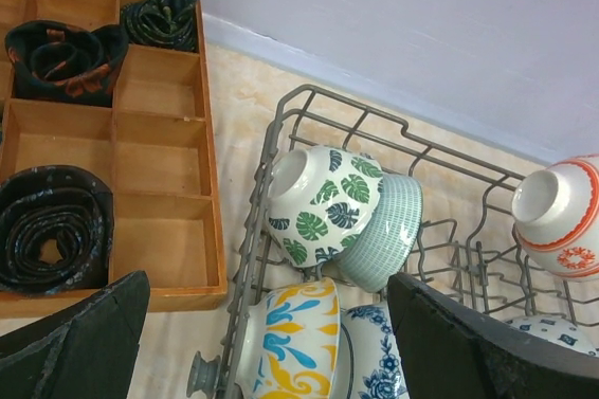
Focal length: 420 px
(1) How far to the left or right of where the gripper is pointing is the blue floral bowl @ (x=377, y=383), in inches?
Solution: Right: 2.8 inches
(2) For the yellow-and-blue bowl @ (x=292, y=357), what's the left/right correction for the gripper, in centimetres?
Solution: Right: 1.5 centimetres
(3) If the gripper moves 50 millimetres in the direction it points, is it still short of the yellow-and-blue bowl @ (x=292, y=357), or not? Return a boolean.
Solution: False
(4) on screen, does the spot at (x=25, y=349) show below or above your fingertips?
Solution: Below
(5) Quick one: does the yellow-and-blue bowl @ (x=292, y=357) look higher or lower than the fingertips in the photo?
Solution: Lower
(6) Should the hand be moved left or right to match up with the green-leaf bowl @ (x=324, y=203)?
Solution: Right
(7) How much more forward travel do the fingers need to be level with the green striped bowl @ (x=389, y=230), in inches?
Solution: 5.1 inches
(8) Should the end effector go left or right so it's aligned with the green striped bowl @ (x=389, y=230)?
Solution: Right
